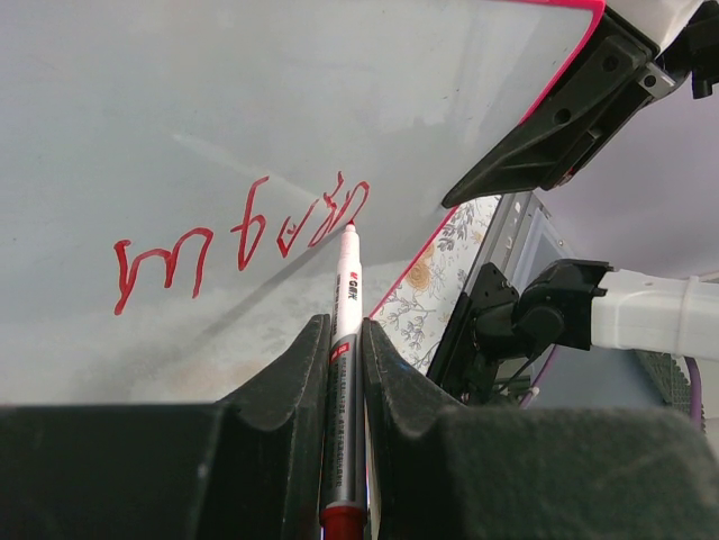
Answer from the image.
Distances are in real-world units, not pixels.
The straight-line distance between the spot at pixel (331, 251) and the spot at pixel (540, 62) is thirteen centimetres.
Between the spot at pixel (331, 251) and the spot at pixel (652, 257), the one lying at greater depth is the spot at pixel (652, 257).
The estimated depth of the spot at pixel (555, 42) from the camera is nineteen centimetres.
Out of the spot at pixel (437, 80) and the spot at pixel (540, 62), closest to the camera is the spot at pixel (437, 80).
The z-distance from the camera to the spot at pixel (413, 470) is five centimetres.
